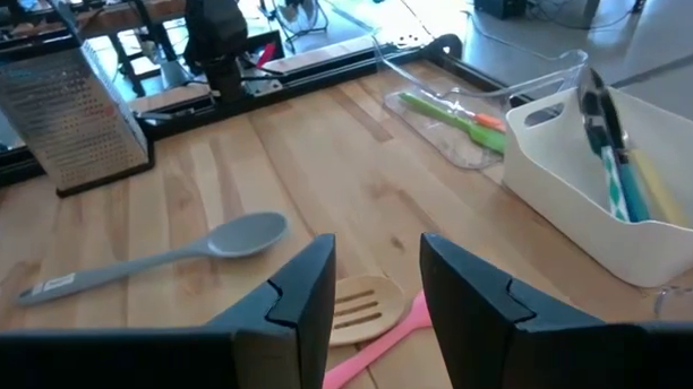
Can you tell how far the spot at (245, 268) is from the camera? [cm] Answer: ~36.7 cm
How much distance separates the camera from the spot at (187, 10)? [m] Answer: ~0.519 m
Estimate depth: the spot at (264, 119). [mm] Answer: ~587 mm
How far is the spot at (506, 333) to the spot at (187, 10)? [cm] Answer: ~59.6 cm
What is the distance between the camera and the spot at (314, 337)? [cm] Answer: ~7.1 cm
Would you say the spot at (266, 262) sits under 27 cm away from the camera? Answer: no
